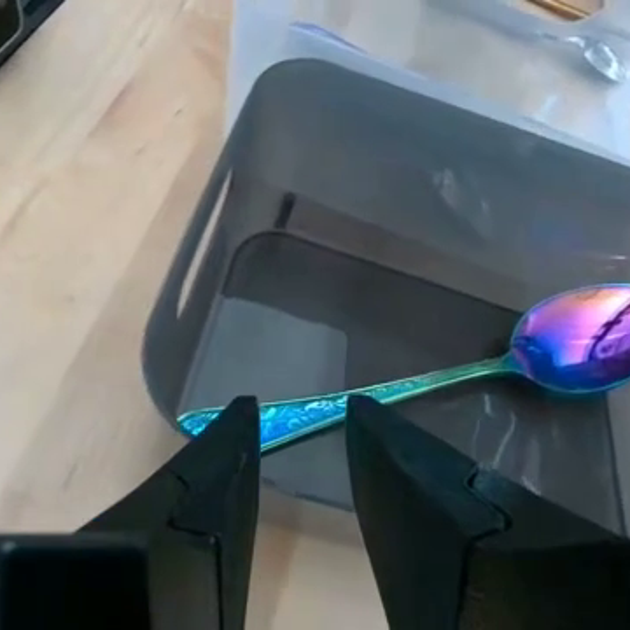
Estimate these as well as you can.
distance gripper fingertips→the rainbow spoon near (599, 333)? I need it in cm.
15.9
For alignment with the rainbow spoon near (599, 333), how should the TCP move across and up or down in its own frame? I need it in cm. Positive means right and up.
11.9, -2.5
